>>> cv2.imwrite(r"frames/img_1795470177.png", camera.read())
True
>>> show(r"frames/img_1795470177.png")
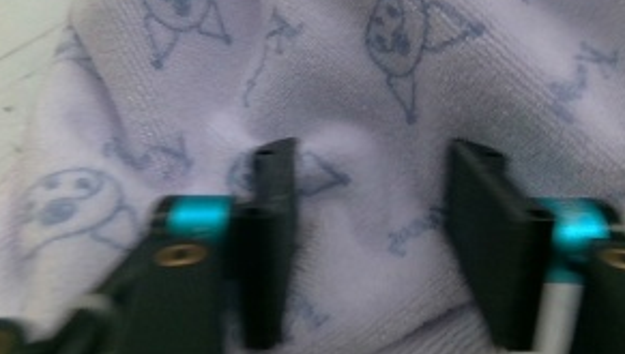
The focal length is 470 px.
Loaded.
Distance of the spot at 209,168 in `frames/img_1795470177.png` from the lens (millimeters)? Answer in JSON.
{"value_mm": 95}
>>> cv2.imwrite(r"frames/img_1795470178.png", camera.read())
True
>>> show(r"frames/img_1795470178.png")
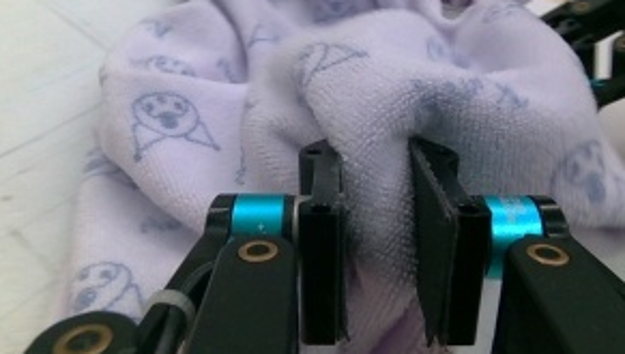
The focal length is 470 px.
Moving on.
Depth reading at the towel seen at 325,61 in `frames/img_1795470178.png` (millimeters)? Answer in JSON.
{"value_mm": 105}
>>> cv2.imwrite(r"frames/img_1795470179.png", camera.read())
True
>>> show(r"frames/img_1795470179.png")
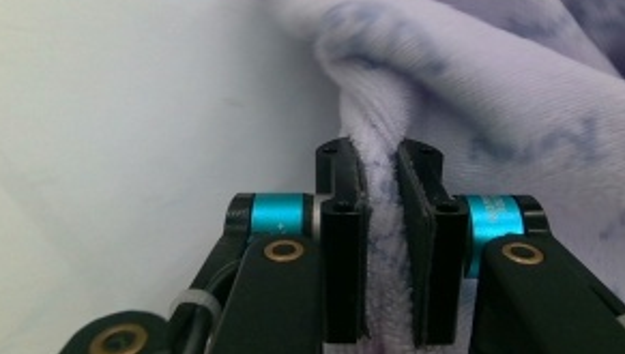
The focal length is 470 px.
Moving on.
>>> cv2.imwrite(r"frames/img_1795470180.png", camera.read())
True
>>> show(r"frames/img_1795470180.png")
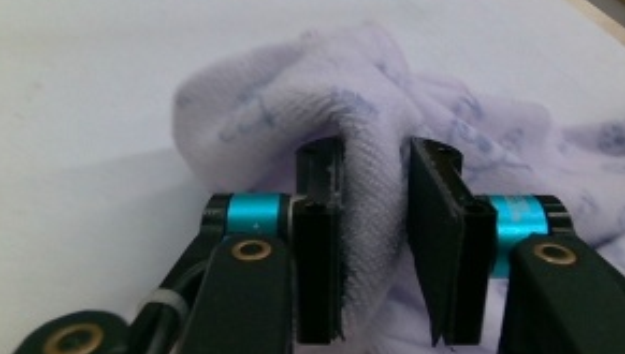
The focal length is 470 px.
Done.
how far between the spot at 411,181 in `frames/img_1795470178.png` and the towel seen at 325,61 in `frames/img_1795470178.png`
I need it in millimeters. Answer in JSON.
{"value_mm": 34}
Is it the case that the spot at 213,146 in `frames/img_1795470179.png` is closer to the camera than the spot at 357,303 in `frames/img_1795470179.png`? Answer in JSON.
{"value": false}
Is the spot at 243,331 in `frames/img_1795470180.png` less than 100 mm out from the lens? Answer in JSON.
{"value": true}
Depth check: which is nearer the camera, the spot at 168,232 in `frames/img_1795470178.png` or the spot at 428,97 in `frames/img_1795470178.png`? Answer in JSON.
{"value": "spot at 428,97 in `frames/img_1795470178.png`"}
